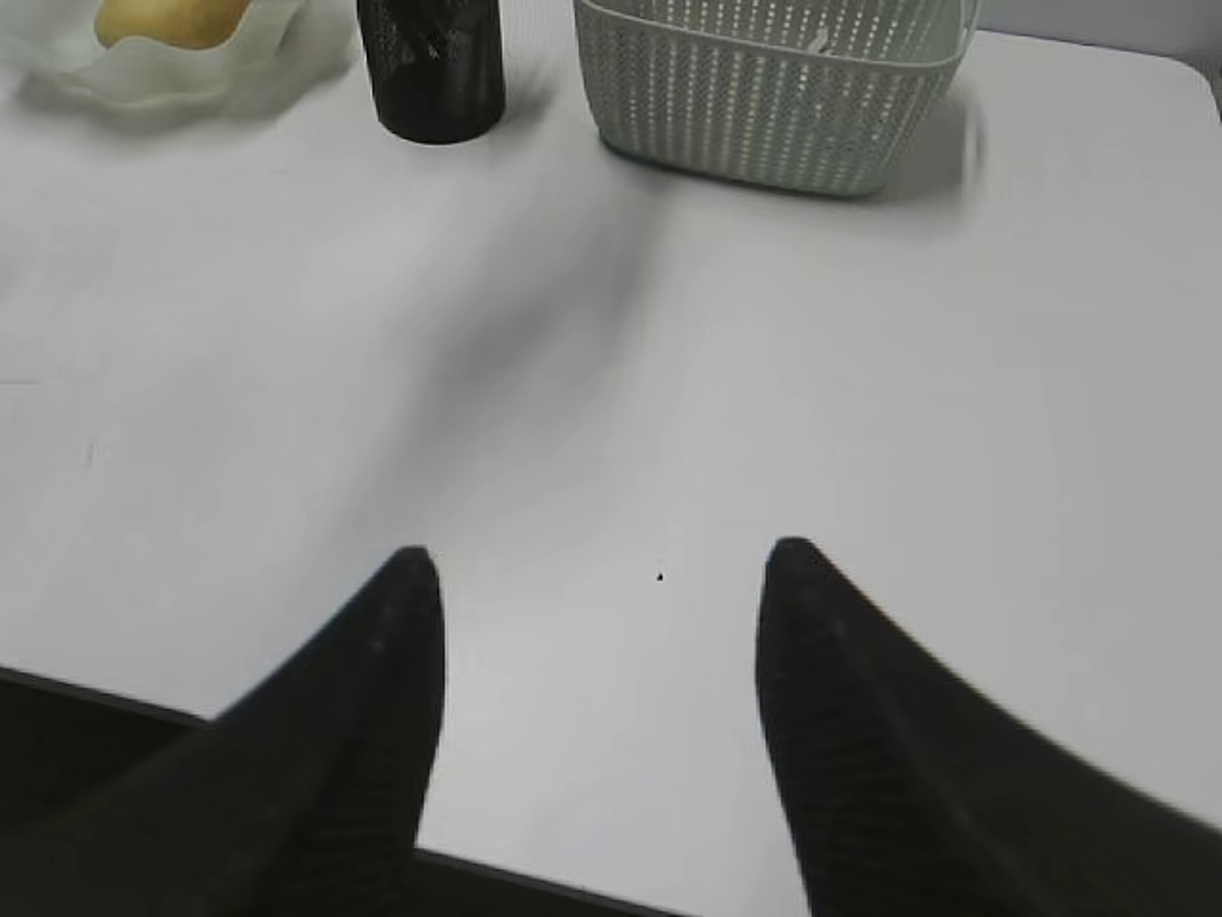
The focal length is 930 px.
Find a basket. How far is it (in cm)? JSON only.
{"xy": [783, 94], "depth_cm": 45.5}
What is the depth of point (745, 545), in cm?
37.4
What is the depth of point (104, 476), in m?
0.386
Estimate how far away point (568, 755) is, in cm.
32.1
